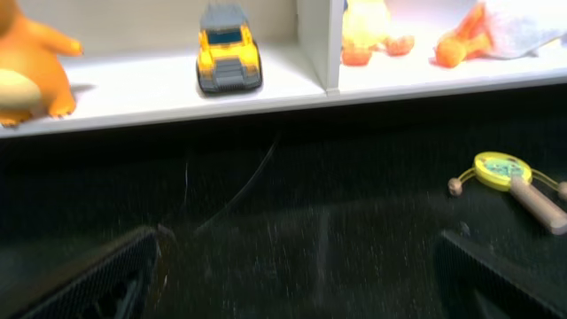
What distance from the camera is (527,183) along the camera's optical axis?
28.1 centimetres

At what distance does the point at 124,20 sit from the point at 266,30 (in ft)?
0.65

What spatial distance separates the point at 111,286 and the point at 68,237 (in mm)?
258

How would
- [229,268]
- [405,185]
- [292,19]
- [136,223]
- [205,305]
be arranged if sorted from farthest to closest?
[292,19]
[405,185]
[136,223]
[229,268]
[205,305]

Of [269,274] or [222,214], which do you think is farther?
[222,214]

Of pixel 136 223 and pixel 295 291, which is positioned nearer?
pixel 295 291

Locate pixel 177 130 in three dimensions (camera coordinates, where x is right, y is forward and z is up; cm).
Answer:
(-14.6, 42.2, 4.3)

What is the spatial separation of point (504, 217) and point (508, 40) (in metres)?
0.18

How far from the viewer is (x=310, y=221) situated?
0.903 ft

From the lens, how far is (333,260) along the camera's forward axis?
241 mm

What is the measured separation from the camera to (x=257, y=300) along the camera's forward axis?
217 millimetres

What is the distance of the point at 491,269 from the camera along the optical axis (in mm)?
72

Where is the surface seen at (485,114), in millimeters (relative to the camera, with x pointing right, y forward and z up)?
(302, 414, 66)

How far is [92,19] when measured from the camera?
0.39 metres

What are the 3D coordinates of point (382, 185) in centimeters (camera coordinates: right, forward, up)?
(11.3, 31.0, -2.7)

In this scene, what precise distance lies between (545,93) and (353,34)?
0.37m

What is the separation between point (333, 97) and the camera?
28.4 centimetres

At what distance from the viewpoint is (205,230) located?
27.4 centimetres

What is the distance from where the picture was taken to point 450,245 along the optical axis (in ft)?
0.29

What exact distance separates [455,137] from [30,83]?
0.46 metres

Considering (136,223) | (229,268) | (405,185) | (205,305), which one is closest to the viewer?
(205,305)

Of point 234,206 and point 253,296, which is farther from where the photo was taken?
point 234,206

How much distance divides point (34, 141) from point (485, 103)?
0.68 metres
